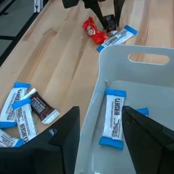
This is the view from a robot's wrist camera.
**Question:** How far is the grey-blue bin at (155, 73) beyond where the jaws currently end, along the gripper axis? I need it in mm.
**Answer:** Approximately 149 millimeters.

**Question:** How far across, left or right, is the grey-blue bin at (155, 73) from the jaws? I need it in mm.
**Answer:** Looks like 93 millimeters to the right.

